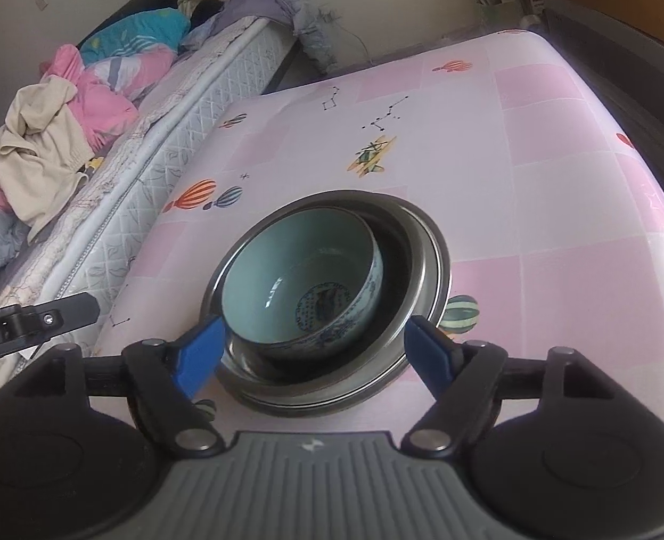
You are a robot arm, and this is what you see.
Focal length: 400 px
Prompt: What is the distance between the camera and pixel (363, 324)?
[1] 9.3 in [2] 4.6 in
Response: 1

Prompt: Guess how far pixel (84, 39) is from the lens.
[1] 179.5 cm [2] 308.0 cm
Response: 1

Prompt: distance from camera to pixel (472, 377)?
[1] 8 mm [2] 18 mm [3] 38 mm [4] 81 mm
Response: 4

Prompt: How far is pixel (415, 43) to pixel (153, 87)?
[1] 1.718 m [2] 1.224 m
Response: 2

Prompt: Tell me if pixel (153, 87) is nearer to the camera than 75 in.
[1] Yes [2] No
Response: 1

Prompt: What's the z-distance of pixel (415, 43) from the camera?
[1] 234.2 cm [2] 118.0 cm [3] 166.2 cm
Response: 3

